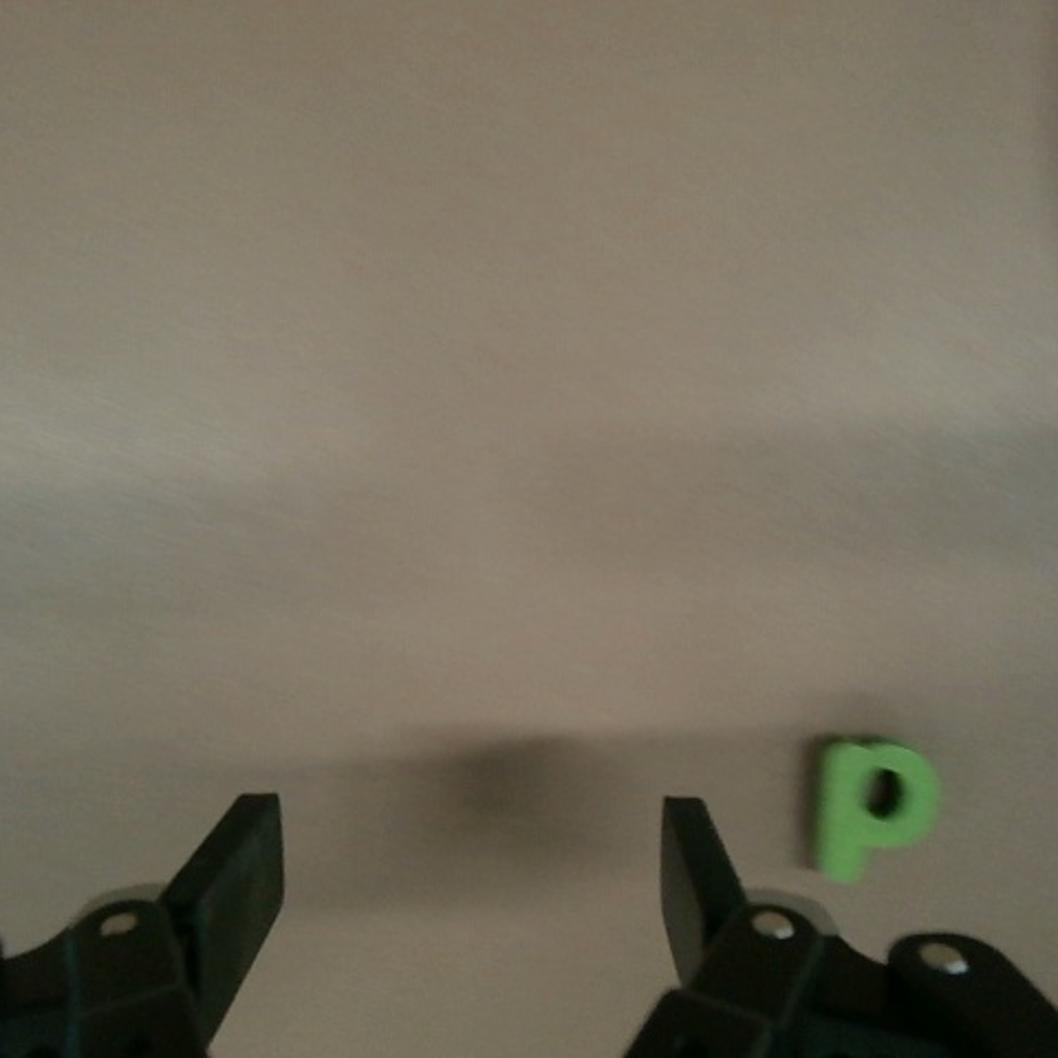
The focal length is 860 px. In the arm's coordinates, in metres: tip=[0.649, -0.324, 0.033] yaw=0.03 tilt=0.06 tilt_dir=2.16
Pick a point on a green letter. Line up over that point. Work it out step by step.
Green letter: pixel (856, 825)
Going straight down, the gripper lands at: (483, 798)
Gap right in the image ~ 0.085 m
Gap up in the image ~ -0.007 m
Image right, in the arm's axes = (cos(yaw), sin(yaw)) = (cos(0.03), sin(0.03)) = (1.000, 0.030)
Image up, in the arm's axes = (-sin(yaw), cos(yaw)) = (-0.030, 1.000)
Move = gap right * image right + gap up * image up = 0.085 * (1.000, 0.030) + (-0.007) * (-0.030, 1.000) = (0.085, -0.004) m
New position = tip + move = (0.649, -0.324) + (0.085, -0.004) = (0.734, -0.328) m
Distance to move = sqrt(0.085**2 + (-0.004)**2) = 0.085 m
Lined up already (within 0.02 m)? 0.085 >= 0.02, so no
